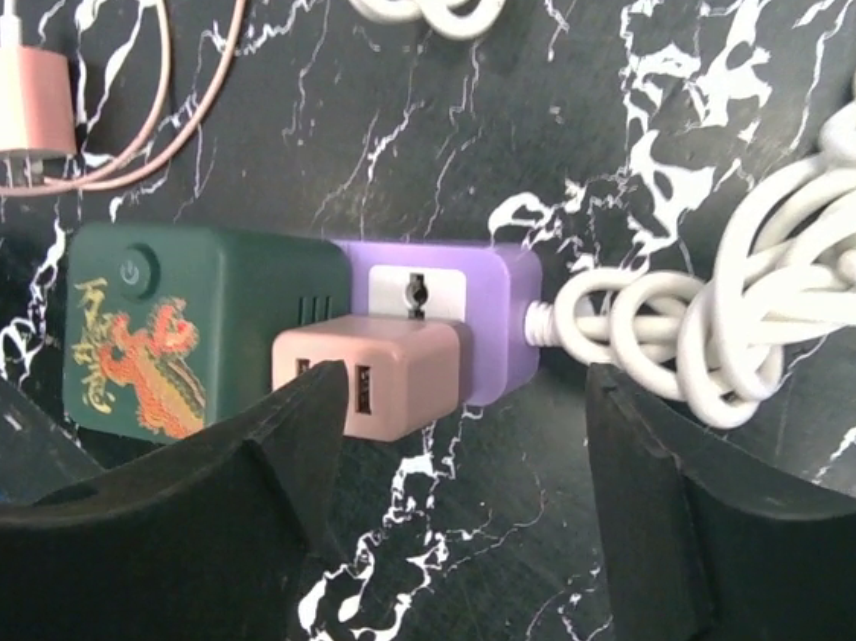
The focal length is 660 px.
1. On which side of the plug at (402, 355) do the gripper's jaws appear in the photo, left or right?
right
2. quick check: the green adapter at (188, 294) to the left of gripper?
Yep.
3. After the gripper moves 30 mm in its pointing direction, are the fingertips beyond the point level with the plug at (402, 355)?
Yep.
